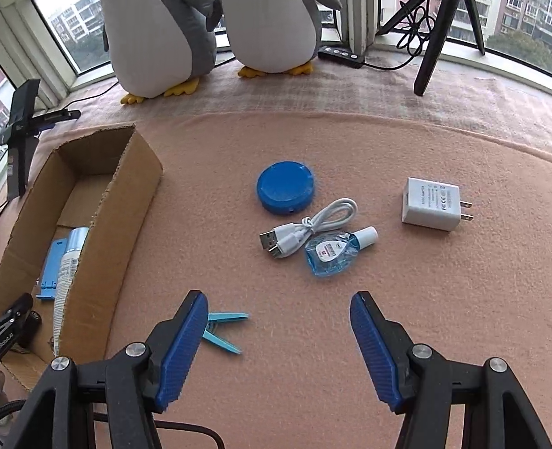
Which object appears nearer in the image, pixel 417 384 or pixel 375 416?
pixel 417 384

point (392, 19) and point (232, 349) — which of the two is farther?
point (392, 19)

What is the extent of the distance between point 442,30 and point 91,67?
28.79 inches

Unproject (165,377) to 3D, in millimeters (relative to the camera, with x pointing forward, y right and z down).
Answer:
(65, -31, 43)

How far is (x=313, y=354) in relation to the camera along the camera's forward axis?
7.00 inches

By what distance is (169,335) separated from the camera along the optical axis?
3.19 inches

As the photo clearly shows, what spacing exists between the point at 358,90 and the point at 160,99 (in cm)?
29.2

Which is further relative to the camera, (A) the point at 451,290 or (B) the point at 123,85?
(B) the point at 123,85

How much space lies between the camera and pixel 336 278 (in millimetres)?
201

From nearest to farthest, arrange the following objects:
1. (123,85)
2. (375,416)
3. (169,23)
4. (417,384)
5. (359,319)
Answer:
1. (417,384)
2. (359,319)
3. (375,416)
4. (169,23)
5. (123,85)

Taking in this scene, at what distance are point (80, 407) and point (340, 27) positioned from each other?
0.477 metres

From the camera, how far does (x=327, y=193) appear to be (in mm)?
238

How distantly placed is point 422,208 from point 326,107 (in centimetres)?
17.0

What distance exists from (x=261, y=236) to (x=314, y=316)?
73mm

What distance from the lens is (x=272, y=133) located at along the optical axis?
0.930 feet

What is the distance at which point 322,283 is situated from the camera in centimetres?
20.2

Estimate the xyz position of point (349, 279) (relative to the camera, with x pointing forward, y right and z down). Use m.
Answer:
(0.199, 0.054, 0.041)

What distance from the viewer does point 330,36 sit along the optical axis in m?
0.354

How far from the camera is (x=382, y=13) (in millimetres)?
303

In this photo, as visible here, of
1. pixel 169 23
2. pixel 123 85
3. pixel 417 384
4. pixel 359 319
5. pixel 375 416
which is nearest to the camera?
pixel 417 384

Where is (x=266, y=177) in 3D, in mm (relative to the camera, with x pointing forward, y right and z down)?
(240, -9, -41)

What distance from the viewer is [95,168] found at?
0.296 m

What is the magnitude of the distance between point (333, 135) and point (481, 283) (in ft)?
0.651
